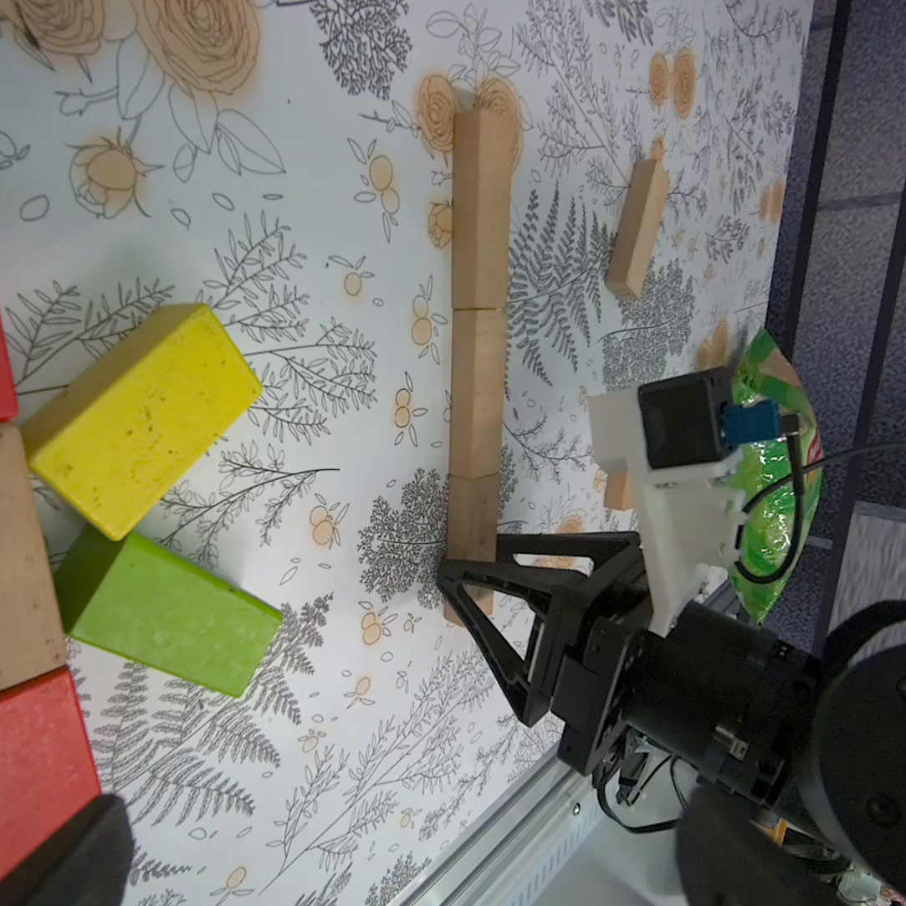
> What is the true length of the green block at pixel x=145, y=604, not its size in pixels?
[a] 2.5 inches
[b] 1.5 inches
[a]
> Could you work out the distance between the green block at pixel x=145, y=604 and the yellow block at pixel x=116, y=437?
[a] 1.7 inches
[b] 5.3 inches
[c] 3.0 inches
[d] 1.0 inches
[a]
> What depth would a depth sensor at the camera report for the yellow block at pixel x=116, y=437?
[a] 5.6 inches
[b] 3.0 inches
[a]
